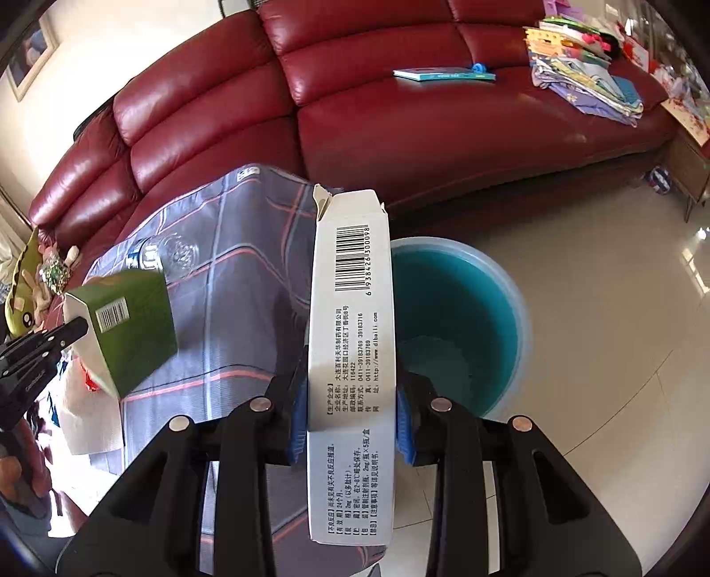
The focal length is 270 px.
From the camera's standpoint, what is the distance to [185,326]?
0.271 meters

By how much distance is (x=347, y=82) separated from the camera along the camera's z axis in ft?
2.427

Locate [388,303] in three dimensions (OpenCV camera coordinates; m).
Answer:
(0.014, 0.006, 0.101)

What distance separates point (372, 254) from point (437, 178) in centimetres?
43.8

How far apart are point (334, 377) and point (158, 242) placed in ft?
0.999

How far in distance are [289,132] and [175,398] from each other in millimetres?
730

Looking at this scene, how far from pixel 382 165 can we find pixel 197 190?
0.359 m

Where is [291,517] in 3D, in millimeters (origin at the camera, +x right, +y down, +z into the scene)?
(-57, 222, 188)

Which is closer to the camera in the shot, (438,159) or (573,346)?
(438,159)

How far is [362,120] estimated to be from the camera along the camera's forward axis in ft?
1.840

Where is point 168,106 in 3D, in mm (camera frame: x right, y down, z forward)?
(-687, -679, 688)

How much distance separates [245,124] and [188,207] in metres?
0.550

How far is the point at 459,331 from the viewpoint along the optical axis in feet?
1.389

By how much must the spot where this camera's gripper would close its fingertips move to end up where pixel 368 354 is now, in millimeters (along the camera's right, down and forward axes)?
(5, -12, -34)

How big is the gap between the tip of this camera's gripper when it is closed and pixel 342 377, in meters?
0.036

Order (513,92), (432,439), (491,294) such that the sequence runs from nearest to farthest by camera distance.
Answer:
(432,439) < (491,294) < (513,92)

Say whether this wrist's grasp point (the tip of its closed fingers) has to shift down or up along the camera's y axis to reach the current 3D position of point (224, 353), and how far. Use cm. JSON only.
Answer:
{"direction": "down", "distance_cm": 2.9}

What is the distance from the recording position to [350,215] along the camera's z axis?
0.118m

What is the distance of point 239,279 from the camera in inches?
11.19

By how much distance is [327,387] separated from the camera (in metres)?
0.094

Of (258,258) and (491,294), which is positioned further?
(258,258)

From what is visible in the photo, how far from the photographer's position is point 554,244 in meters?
0.711

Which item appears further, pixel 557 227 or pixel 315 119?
pixel 557 227

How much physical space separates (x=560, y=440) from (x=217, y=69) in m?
1.534

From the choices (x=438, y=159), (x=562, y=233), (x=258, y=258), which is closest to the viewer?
(x=258, y=258)

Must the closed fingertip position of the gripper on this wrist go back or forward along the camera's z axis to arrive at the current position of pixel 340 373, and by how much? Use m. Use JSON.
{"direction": "back", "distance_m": 0.034}

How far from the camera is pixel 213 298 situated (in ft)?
0.918
